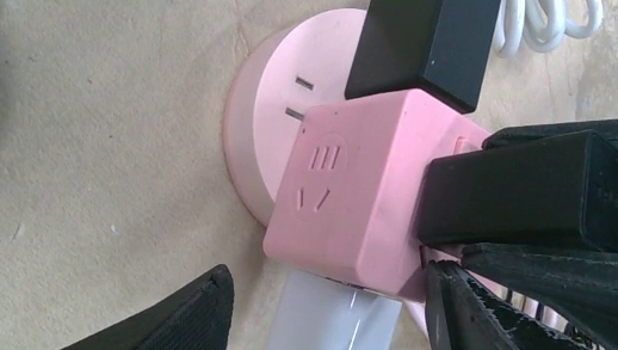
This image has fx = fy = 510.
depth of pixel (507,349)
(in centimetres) About 8.0 cm from the camera.
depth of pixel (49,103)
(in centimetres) About 18.0 cm from the camera.
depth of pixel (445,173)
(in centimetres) About 13.8 cm from the camera.
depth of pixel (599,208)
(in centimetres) About 10.5 cm from the camera.
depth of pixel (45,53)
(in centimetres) About 18.0 cm from the camera.
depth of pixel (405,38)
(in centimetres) About 17.8 cm from the camera.
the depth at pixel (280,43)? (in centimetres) Estimated at 19.0 cm.
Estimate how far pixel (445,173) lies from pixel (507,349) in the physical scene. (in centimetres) Roughly 6.5 cm in a straight line.
